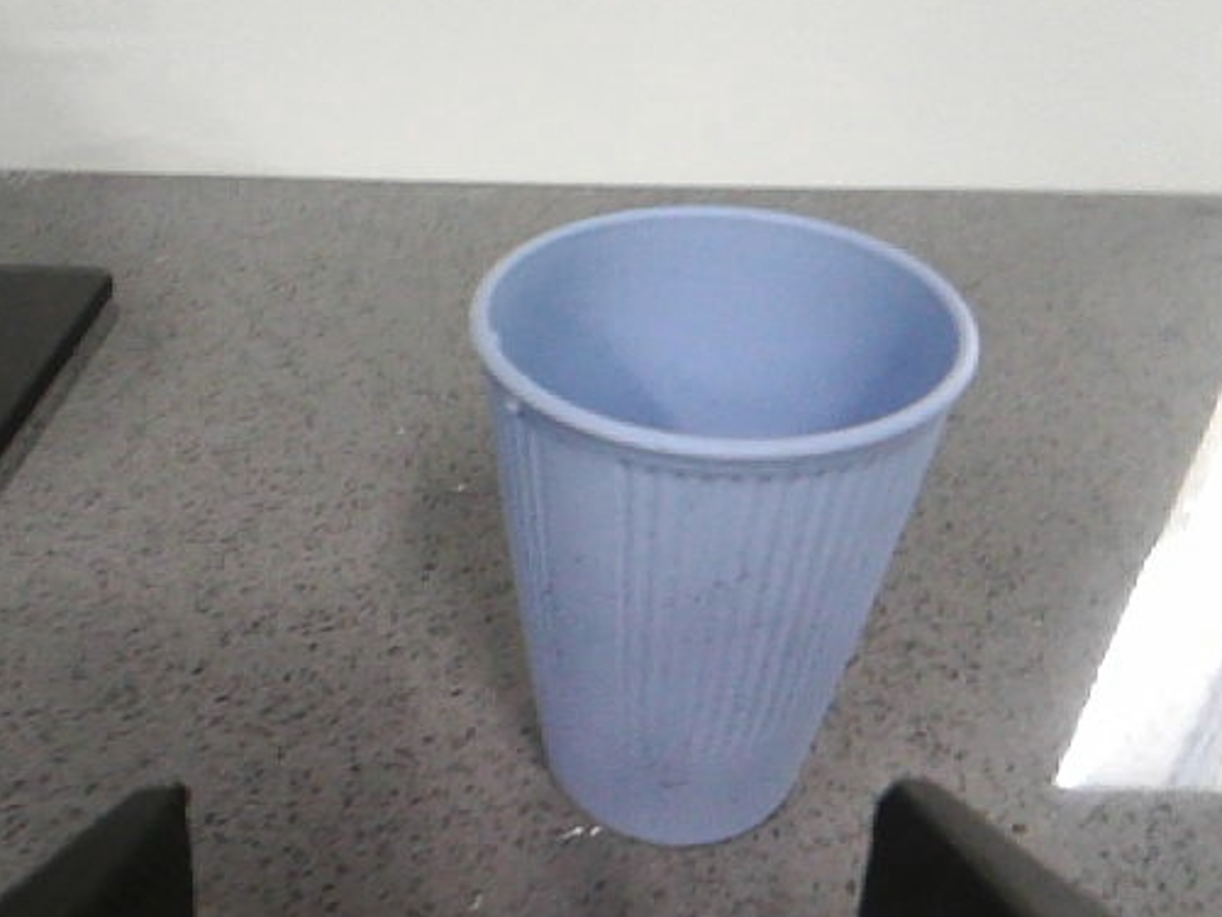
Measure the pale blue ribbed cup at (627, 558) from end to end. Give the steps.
Physical size ~ 11.5 cm
Edges: (546, 749), (776, 213)
Apparent size = sqrt((776 - 546)**2 + (749 - 213)**2) = 583 px
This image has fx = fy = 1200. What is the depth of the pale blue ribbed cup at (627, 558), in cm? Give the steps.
Depth = focal length * physical size / apparent size = 1200 * 11.5 / 583 = 23.7 cm
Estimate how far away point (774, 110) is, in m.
0.476
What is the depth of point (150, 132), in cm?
49.6
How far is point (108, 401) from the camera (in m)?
0.372
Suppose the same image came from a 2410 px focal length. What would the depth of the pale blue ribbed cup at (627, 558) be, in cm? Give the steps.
Depth = focal length * physical size / apparent size = 2410 * 11.5 / 583 = 47.5 cm
